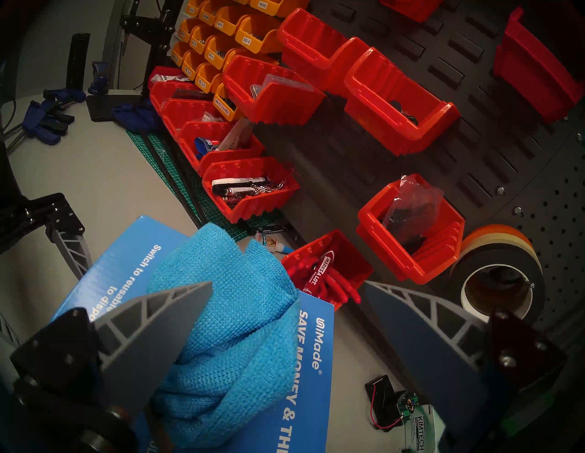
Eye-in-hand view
Question: What's the depth of the spot at pixel (274, 318) in this frame, in centimeters?
Answer: 12.5cm

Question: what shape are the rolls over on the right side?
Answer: they're round, like rings with a hole in the middle.

Question: The spot at pixel (292, 213) is how far from the camera, in centimeters?
Answer: 49.2cm

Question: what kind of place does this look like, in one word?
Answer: workshop

Question: What's the distance from my viewpoint to the spot at pixel (373, 227), in centimeters?
Answer: 24.4cm

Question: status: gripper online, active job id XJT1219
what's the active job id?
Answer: the active job id is XJT1219.

Question: The towel at (234, 332) — depth, in centimeters?
Answer: 11.2cm

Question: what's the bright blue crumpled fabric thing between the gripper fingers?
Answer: a cloth or towel

